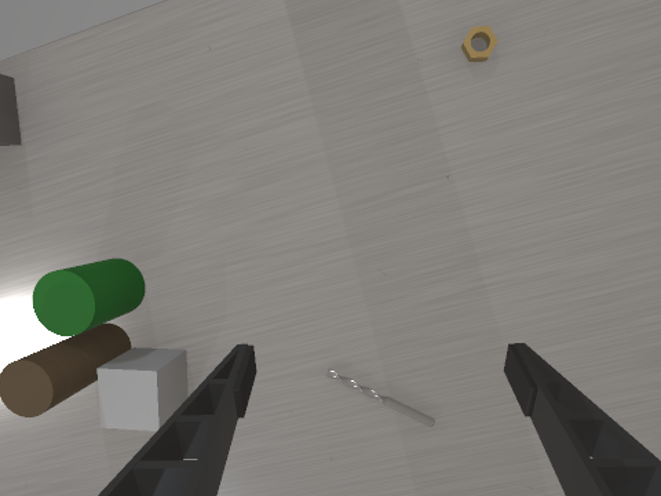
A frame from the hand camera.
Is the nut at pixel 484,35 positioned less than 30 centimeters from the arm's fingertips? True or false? true
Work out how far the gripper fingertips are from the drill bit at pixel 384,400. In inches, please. 5.4
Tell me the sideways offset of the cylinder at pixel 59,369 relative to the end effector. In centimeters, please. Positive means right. -16.2
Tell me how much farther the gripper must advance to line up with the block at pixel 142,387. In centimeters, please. 7.6
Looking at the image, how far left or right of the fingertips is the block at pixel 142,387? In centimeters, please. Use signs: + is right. -12.9
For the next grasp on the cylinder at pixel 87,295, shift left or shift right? left
